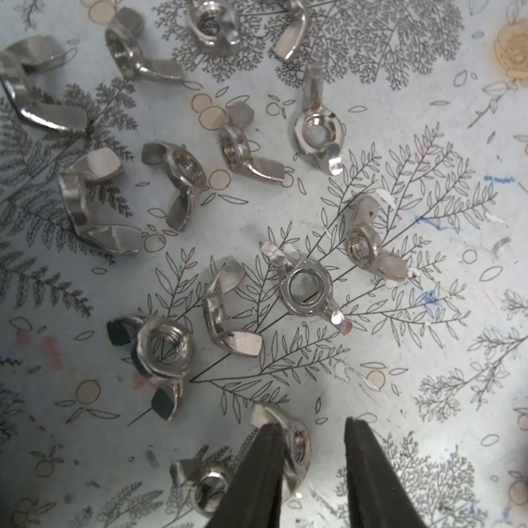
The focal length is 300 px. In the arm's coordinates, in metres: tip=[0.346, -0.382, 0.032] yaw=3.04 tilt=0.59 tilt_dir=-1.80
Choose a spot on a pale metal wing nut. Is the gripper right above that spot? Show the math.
Pale metal wing nut: at (179, 163)
Where the gripper would land: (304, 413)
Offset right in the image ≈ -0.046 m
Offset up in the image ≈ 0.086 m
Image right, in the arm's axes = (cos(yaw), sin(yaw)) = (cos(3.04), sin(3.04)) = (-0.995, 0.101)
Image up, in the arm's axes = (-sin(yaw), cos(yaw)) = (-0.101, -0.995)
Move = offset right × image right + offset up × image up = -0.046 × (-0.995, 0.101) + 0.086 × (-0.101, -0.995) = (0.037, -0.090) m
New position = tip + move = (0.346, -0.382) + (0.037, -0.090) = (0.383, -0.472) m
Length of the move = √(0.037² + (-0.090)²) = 0.097 m
Lined up (within 0.02 m)? 0.097 ≥ 0.02, so no
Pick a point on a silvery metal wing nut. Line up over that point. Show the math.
Silvery metal wing nut: at (32, 56)
Where the gripper would land: (304, 413)
Offset right in the image ≈ -0.100 m
Offset up in the image ≈ 0.123 m
Image right, in the arm's axes = (cos(yaw), sin(yaw)) = (cos(3.04), sin(3.04)) = (-0.995, 0.101)
Image up, in the arm's axes = (-sin(yaw), cos(yaw)) = (-0.101, -0.995)
Move = offset right × image right + offset up × image up = -0.100 × (-0.995, 0.101) + 0.123 × (-0.101, -0.995) = (0.087, -0.132) m
New position = tip + move = (0.346, -0.382) + (0.087, -0.132) = (0.433, -0.514) m
Length of the move = √(0.087² + (-0.132)²) = 0.158 m
Lined up already (within 0.02 m)? 0.158 ≥ 0.02, so no
